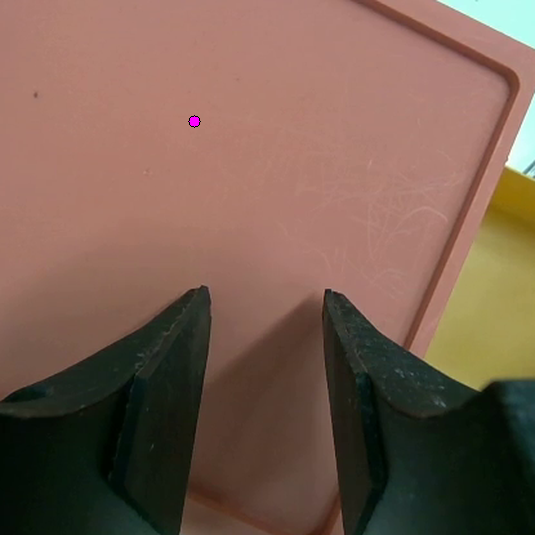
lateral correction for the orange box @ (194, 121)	Left.
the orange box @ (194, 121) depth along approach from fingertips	4.5 cm.
